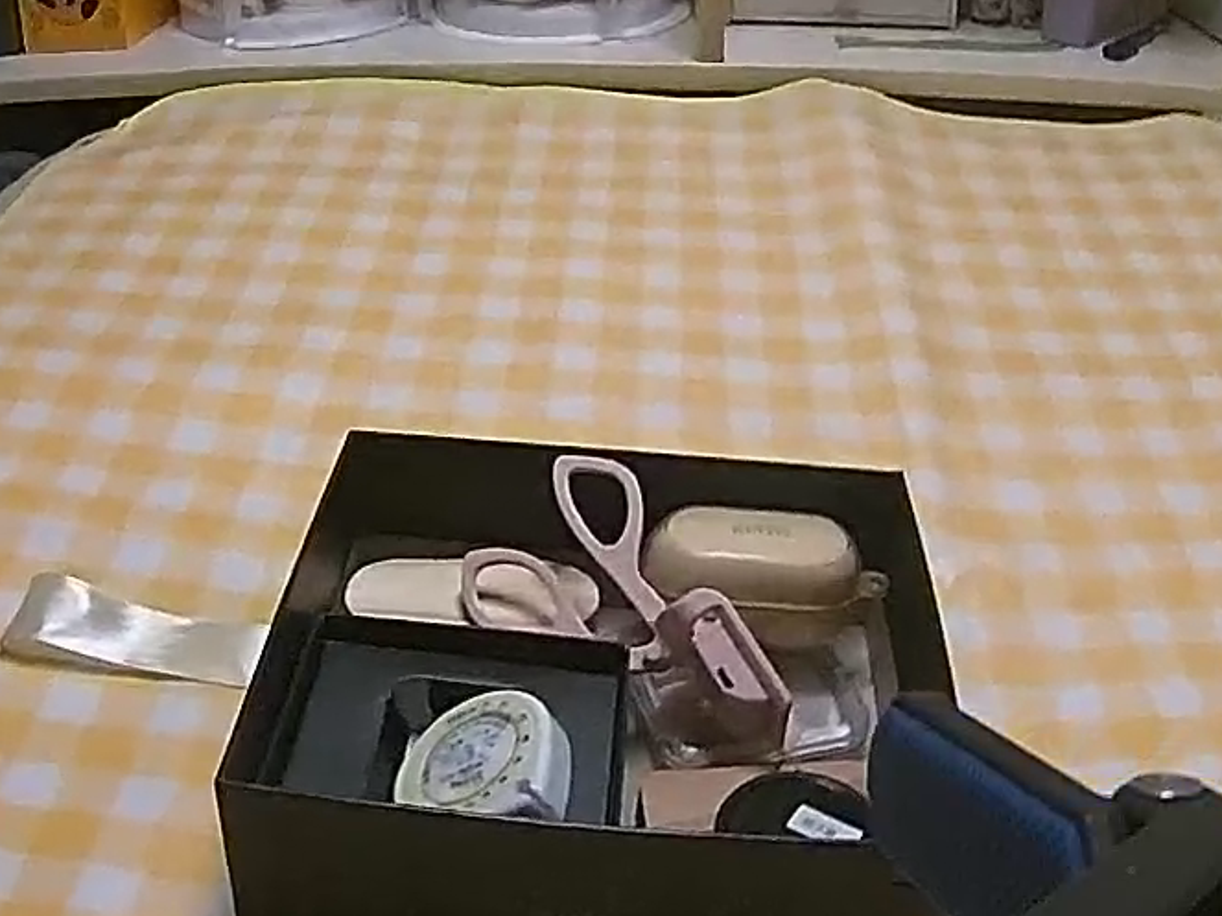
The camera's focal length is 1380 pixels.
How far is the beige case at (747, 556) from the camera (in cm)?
47.5
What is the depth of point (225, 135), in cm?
86.1
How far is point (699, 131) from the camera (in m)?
0.830
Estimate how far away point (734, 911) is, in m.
0.336
